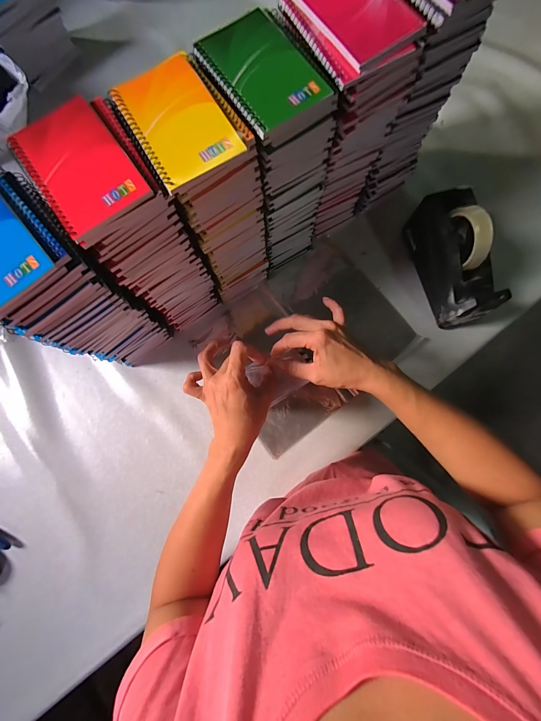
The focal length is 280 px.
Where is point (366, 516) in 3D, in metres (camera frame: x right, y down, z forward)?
(0.081, 0.132, 0.239)

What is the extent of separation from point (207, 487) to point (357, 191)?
19.31 inches

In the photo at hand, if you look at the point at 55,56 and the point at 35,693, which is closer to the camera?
the point at 35,693

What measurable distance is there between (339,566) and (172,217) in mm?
349

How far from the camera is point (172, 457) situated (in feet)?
1.538

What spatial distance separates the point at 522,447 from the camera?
1345mm

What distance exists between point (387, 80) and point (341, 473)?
18.01 inches

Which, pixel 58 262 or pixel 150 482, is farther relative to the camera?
pixel 150 482

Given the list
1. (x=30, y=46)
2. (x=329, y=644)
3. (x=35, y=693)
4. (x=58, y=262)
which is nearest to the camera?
(x=329, y=644)

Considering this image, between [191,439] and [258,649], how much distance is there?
0.324 m

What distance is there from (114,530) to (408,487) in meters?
0.443

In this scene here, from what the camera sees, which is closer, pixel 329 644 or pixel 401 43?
pixel 329 644

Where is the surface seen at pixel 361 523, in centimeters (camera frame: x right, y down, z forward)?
(7.5, 13.6, 23.7)

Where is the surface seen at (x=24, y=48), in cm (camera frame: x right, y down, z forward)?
(-45.6, -57.9, 52.6)

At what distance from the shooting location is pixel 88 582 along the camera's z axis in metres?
0.438

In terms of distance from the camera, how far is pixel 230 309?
0.531 meters

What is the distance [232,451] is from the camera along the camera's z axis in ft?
0.989

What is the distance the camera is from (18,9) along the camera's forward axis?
0.492 metres

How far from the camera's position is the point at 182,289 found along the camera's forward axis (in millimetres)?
404

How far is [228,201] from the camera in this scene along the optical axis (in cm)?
31.5

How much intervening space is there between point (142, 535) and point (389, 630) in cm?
41.0

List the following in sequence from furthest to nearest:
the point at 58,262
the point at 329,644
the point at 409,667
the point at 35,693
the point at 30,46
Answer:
the point at 30,46
the point at 35,693
the point at 58,262
the point at 329,644
the point at 409,667

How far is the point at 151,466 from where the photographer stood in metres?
0.465
